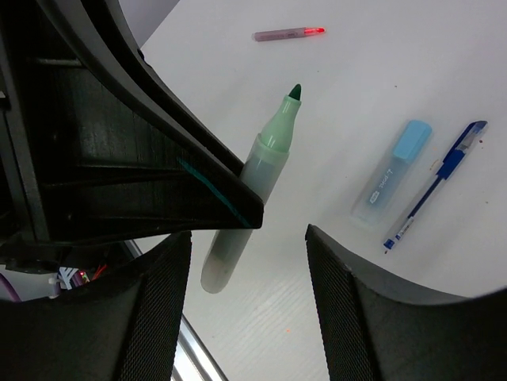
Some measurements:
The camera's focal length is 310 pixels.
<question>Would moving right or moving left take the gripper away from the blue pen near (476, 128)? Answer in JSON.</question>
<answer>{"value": "left"}</answer>
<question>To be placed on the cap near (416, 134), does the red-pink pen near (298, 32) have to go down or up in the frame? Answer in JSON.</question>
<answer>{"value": "down"}</answer>
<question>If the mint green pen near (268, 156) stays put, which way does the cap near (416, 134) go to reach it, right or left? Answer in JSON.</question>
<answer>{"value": "left"}</answer>
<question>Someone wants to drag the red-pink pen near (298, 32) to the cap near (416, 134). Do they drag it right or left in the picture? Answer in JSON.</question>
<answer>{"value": "right"}</answer>
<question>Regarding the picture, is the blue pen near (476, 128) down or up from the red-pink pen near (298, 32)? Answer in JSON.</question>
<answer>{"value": "down"}</answer>
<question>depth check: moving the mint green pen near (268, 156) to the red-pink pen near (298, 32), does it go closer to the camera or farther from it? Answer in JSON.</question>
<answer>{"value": "farther"}</answer>
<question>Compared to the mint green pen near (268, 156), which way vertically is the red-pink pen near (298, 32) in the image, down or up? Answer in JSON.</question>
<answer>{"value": "up"}</answer>
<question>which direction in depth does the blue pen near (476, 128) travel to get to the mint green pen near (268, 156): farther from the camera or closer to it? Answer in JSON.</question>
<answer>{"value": "closer"}</answer>
